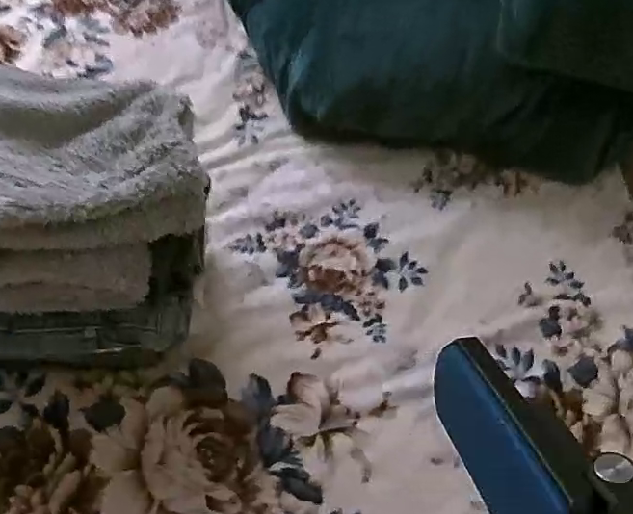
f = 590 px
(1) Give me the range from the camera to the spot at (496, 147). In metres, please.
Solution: 0.880
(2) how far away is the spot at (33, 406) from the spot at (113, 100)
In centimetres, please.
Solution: 34.0
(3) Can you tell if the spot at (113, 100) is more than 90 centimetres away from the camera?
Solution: no
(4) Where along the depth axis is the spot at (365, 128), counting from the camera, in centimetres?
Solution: 83.8
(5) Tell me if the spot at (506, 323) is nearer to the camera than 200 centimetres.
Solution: yes
